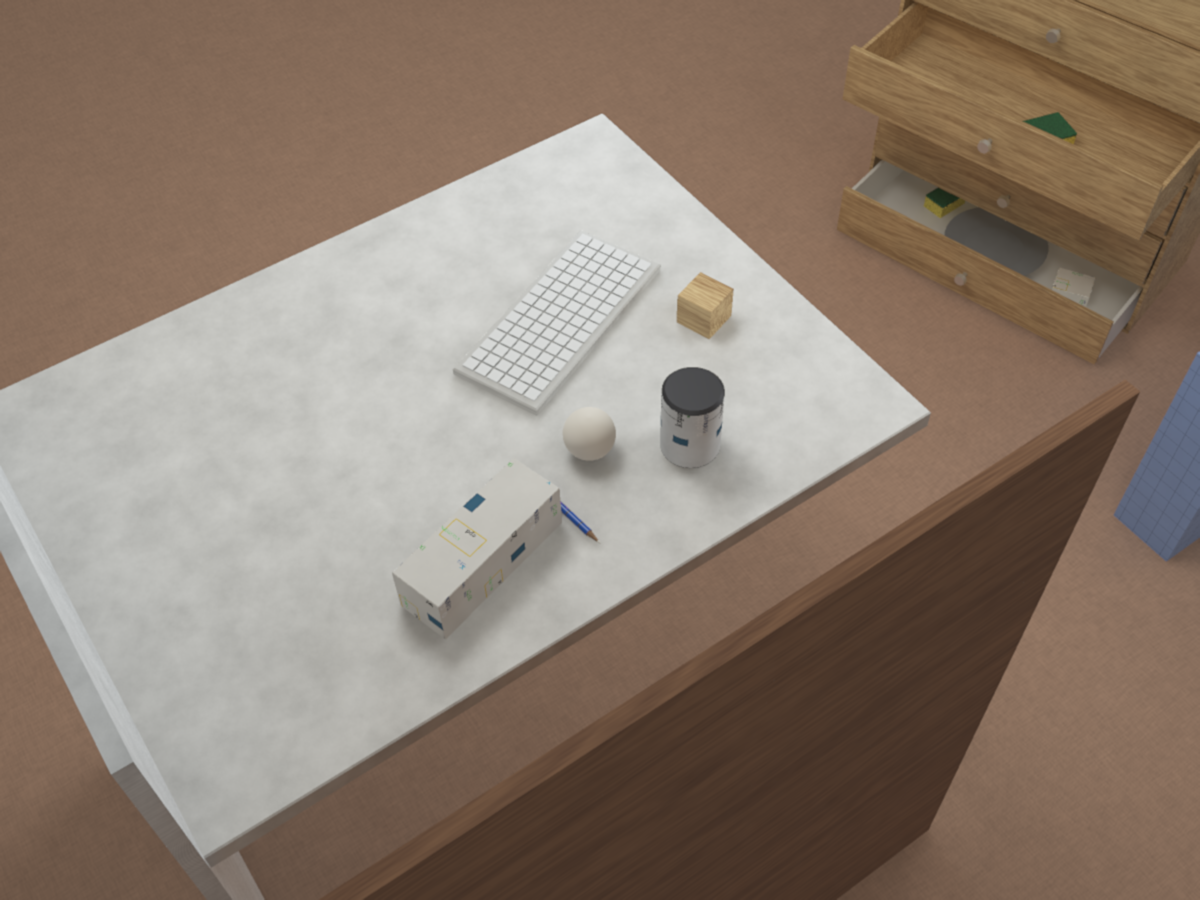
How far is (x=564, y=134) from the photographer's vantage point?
198.1 cm

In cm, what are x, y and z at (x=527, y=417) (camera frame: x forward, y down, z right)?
(165.3, -4.1, -9.1)

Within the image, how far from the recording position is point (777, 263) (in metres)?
3.110

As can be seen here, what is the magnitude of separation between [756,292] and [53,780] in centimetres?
154.7

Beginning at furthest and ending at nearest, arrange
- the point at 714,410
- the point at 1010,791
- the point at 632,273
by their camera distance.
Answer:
the point at 1010,791 → the point at 632,273 → the point at 714,410

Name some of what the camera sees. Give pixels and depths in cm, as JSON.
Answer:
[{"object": "cube", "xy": [704, 305], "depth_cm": 169.2}, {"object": "ball", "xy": [589, 433], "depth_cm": 156.2}]

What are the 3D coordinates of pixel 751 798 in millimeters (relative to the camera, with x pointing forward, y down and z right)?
(1493, 395, 172)

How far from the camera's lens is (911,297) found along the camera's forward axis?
9.960ft

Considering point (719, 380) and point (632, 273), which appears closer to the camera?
point (719, 380)

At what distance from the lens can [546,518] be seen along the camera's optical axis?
151.3cm

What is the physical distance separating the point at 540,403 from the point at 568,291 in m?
0.192

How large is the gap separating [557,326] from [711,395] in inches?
11.27

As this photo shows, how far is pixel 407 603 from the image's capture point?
146.9 centimetres

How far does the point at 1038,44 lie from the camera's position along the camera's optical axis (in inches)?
103.37

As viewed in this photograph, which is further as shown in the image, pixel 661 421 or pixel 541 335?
pixel 541 335

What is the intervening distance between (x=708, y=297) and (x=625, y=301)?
0.386 ft

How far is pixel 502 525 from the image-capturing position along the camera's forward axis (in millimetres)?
1469

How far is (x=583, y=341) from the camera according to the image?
1.705 m
